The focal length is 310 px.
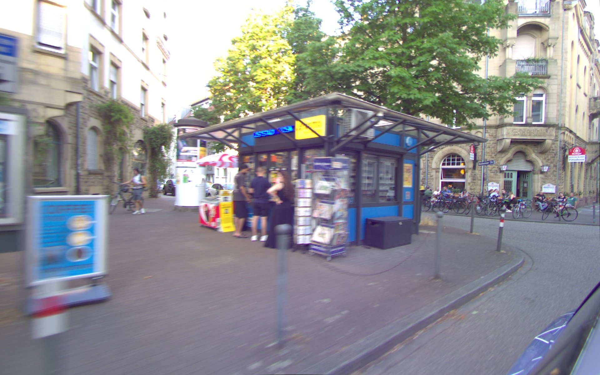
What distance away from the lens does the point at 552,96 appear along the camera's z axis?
19.1m

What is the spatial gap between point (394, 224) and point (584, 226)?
1100 centimetres

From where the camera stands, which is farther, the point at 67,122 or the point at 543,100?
the point at 543,100

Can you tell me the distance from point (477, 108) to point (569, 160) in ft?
59.0

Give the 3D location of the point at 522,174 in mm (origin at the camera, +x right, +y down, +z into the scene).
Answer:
(15898, -633, 21771)

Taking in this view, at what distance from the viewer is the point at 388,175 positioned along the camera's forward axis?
26.0 feet

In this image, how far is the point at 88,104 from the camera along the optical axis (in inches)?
567

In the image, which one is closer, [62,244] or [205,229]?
[62,244]

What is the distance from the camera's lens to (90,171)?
1446 centimetres

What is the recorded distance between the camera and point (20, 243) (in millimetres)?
3219

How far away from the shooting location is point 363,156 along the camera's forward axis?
22.4ft

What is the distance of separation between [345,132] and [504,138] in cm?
1857

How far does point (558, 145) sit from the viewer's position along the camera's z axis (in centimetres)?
1982

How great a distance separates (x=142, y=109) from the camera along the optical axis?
21.9m

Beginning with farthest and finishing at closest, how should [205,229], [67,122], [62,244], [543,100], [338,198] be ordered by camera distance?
[543,100] → [67,122] → [205,229] → [62,244] → [338,198]

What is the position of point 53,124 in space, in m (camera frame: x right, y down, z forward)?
(-9.51, -2.26, 12.17)

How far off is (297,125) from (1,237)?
201 inches

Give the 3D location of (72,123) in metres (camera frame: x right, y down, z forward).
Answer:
(-9.49, -2.45, 13.18)

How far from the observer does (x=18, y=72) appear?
13.6 feet

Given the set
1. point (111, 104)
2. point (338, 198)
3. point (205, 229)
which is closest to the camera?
point (338, 198)

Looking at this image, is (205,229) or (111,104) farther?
(111,104)

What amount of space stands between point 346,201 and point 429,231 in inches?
179

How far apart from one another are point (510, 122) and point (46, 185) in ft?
80.1
